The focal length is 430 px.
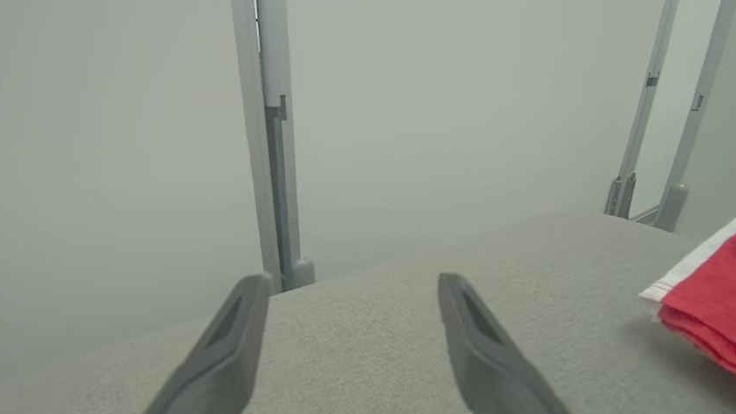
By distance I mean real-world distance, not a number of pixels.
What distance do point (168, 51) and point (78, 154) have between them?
0.158 meters

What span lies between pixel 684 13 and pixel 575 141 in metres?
0.377

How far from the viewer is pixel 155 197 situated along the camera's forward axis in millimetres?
552

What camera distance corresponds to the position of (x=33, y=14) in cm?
43.6

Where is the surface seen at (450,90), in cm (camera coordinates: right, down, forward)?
(14.4, -20.3, 78.1)

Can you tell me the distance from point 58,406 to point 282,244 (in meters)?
0.458

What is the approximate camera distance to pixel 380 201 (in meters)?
0.779

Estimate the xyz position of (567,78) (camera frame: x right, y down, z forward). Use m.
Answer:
(0.420, -0.269, 0.943)

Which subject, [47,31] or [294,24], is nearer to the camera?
[47,31]

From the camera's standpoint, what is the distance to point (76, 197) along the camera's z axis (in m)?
0.499

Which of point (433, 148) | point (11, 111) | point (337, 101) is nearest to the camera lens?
point (11, 111)

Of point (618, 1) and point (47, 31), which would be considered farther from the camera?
point (618, 1)

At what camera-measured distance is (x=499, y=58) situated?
0.821m

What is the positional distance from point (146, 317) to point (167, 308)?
0.099 ft

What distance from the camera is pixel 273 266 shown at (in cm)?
69.1

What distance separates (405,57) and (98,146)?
1.509 feet

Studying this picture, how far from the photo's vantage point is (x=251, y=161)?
2.030 ft

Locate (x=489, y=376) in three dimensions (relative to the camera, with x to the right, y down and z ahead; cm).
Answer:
(2.2, 3.1, 7.6)

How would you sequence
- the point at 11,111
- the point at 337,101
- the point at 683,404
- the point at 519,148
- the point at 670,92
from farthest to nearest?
the point at 670,92 > the point at 519,148 > the point at 337,101 > the point at 11,111 > the point at 683,404

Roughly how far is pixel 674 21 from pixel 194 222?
1.152 metres

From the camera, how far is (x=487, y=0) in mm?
764

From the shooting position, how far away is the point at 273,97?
2.033 ft

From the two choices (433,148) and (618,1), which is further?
(618,1)
